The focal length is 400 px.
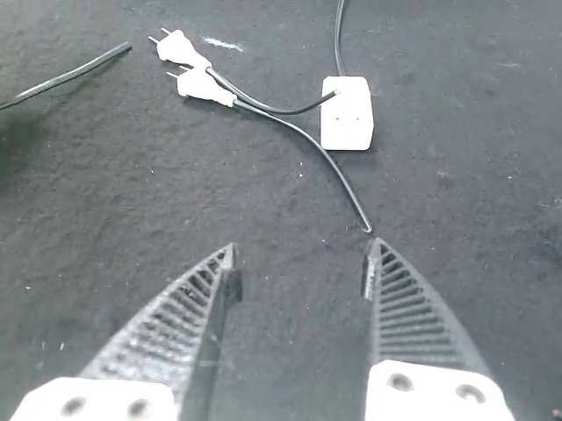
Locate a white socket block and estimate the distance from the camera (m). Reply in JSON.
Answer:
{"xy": [347, 113], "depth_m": 0.235}

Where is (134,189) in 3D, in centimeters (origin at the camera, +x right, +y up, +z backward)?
(-8.3, 1.0, -23.6)

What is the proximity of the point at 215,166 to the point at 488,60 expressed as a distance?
0.209 meters

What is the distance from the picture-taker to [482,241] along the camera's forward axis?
0.212 m

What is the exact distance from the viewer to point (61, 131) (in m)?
0.262

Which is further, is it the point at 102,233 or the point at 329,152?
the point at 329,152

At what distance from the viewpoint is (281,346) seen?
0.616ft

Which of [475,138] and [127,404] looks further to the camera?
[475,138]

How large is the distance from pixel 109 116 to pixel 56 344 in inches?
5.80

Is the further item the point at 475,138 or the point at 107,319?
the point at 475,138

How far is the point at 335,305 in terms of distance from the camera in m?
0.197

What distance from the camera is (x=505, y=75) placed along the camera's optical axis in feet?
0.905

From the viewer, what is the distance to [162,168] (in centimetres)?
24.3

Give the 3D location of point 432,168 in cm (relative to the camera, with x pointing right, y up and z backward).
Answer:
(9.3, 2.2, -23.7)

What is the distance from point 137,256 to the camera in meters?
0.214

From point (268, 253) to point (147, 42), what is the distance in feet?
0.661

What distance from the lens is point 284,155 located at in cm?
24.6

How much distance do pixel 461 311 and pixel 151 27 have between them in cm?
29.6
